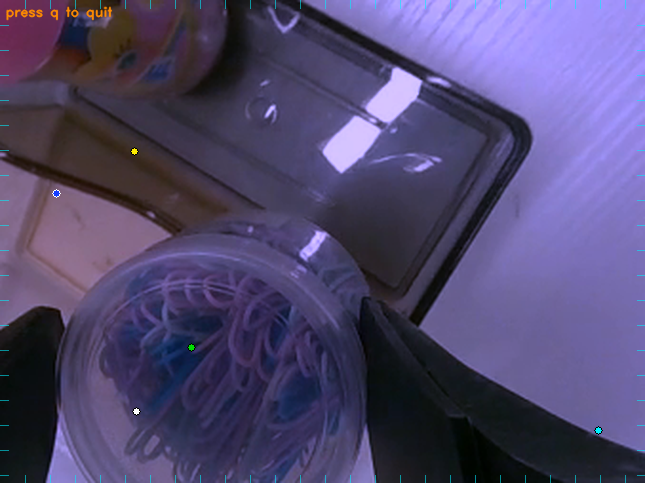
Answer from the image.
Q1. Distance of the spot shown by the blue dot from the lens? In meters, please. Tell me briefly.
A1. About 0.292 metres.

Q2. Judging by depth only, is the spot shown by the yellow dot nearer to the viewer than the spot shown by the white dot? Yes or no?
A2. no

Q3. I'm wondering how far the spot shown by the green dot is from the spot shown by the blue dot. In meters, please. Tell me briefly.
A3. Close to 0.175 metres.

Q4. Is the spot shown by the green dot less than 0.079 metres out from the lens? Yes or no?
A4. no

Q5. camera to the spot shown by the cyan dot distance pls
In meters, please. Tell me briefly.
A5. It's roughly 0.251 metres from the lens.

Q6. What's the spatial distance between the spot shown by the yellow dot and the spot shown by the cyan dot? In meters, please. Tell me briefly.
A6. Close to 0.183 metres.

